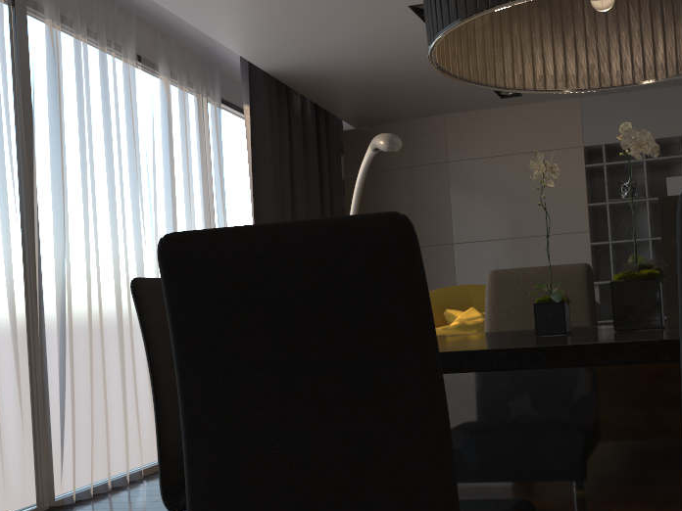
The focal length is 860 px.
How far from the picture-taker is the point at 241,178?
6897 mm

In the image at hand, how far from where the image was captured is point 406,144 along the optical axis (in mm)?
7516

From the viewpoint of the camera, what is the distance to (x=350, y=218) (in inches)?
44.2

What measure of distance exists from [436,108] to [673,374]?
5.52m

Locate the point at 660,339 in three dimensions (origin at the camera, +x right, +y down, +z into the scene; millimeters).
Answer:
(534, 140, 1383)

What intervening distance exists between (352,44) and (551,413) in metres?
3.90

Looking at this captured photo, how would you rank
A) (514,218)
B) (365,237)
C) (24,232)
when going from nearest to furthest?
(365,237) → (24,232) → (514,218)

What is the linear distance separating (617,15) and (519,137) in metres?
5.42

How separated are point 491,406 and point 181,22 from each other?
420cm

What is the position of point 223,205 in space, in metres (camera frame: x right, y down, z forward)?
(-0.79, -0.35, 6.27)

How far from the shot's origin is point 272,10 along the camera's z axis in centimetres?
481

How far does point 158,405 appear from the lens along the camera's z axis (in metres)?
2.13

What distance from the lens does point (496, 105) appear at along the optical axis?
7059 millimetres

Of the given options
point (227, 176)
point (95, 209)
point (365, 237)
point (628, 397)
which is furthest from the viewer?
point (227, 176)

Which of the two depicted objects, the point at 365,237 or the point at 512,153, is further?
the point at 512,153

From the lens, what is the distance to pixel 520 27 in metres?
1.81

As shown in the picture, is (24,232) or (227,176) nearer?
(24,232)

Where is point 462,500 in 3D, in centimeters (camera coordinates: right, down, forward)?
(22, 44, 152)

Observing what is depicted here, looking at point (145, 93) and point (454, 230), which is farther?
point (454, 230)

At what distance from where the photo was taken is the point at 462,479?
6.46ft

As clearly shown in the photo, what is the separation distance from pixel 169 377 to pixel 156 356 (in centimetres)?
6

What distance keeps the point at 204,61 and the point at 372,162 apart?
1.93 m

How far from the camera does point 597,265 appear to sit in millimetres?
7115
